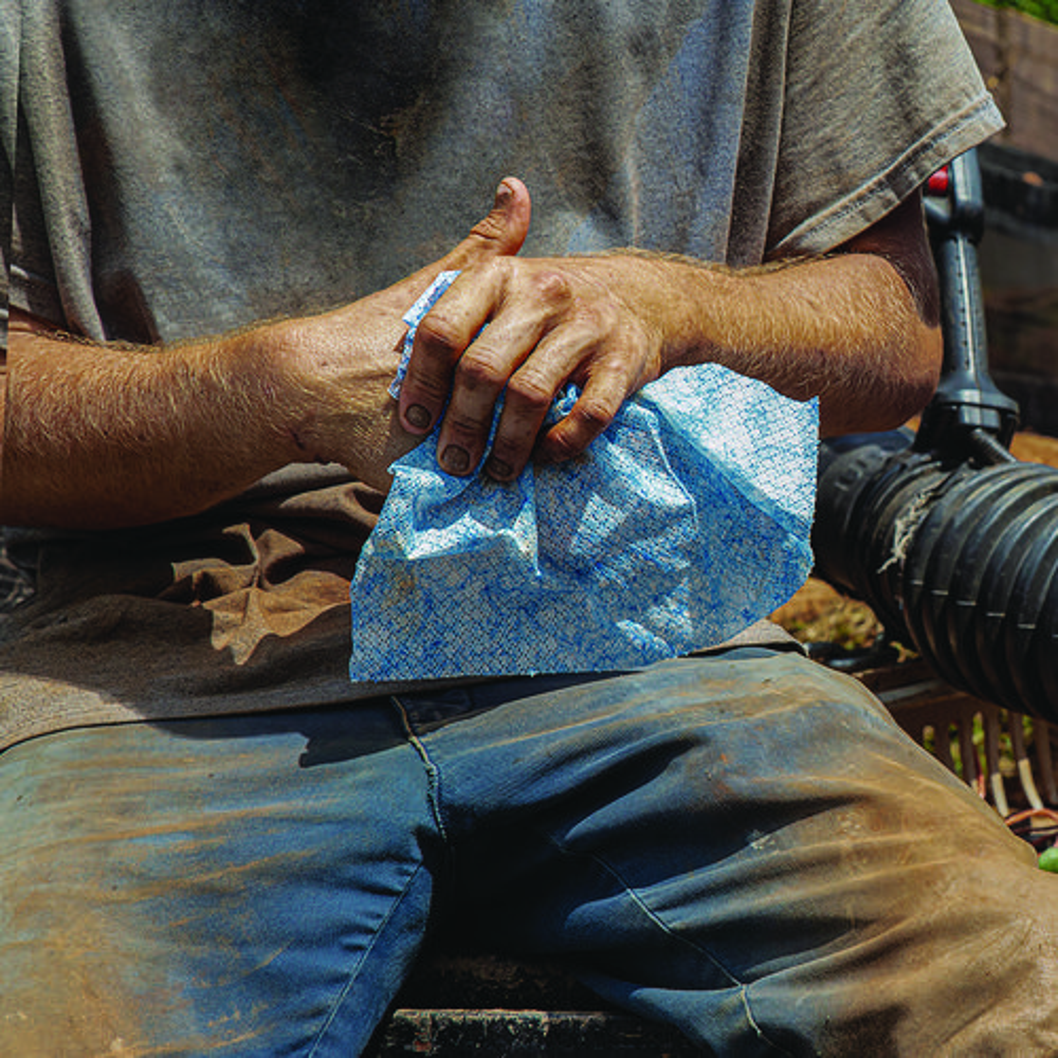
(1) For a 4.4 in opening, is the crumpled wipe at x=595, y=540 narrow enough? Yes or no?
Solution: No
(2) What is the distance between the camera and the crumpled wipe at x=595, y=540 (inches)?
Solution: It's 38.1 in away.
